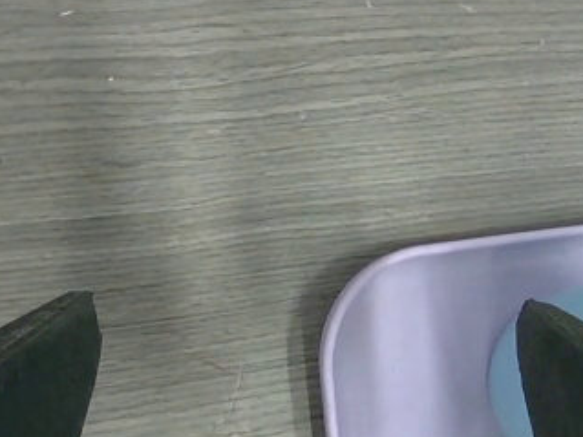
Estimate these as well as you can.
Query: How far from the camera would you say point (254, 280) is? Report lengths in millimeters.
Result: 219 millimeters
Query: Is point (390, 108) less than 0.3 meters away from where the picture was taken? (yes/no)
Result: yes
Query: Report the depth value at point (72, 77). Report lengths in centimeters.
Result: 20.7 centimeters
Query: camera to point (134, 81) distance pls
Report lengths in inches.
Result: 8.3 inches
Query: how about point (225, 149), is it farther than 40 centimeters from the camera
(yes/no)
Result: no
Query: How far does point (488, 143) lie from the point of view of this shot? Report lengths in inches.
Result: 9.4 inches
